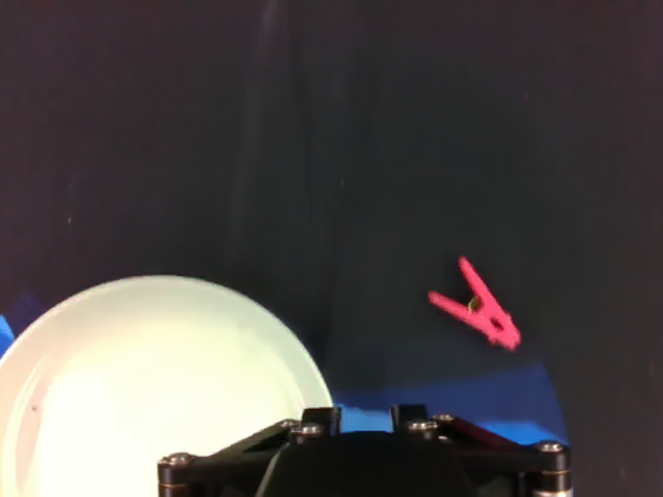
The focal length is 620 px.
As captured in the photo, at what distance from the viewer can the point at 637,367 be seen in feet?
1.123

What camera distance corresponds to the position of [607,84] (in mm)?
356

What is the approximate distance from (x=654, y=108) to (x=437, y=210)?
5.48 inches

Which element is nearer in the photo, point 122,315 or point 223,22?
point 122,315

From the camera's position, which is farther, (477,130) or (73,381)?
(477,130)

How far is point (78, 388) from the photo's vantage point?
0.314 meters

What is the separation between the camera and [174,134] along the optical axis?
0.365 meters

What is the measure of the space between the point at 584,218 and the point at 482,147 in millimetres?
71

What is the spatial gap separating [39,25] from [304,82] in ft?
0.513

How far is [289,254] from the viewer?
35.6cm

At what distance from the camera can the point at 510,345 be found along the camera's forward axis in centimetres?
34.6

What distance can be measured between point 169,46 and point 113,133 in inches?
2.34

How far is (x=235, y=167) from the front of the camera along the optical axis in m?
0.362

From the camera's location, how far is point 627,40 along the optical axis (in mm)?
357

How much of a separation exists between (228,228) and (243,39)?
110 millimetres

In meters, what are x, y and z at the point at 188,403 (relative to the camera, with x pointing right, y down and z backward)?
(-0.071, 0.078, -0.316)

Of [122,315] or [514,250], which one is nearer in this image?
[122,315]

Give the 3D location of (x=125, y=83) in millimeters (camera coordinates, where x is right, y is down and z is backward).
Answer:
(-118, -95, -368)

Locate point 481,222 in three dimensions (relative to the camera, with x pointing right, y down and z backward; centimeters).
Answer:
(8.6, -1.5, -35.3)

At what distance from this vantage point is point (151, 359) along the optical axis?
316mm

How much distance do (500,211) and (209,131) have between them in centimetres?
17.3
